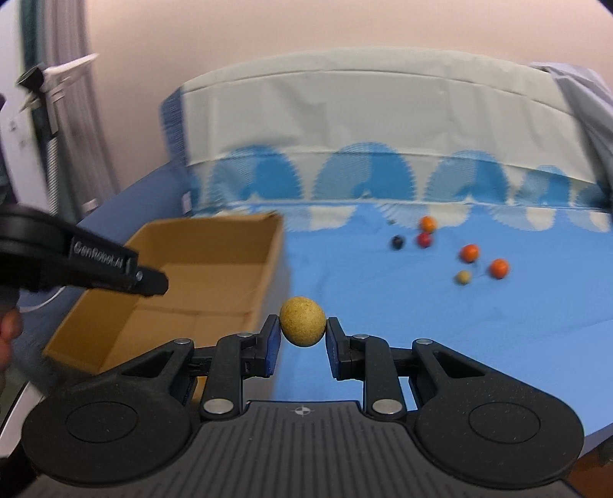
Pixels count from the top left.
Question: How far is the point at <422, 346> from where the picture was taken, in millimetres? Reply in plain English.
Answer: The distance from the camera to the point at <422, 346> is 87 millimetres.

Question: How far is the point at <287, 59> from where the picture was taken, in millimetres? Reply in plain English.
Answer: The distance from the camera to the point at <287, 59> is 614 millimetres.

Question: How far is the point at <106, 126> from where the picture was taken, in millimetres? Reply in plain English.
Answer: The distance from the camera to the point at <106, 126> is 879 millimetres.

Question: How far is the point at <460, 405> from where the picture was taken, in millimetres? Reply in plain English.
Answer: The distance from the camera to the point at <460, 405> is 52 millimetres.

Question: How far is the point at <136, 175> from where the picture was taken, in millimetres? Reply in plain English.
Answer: The distance from the camera to the point at <136, 175> is 999 millimetres.

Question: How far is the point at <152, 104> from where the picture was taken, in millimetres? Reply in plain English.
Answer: The distance from the camera to the point at <152, 104> is 827 millimetres.

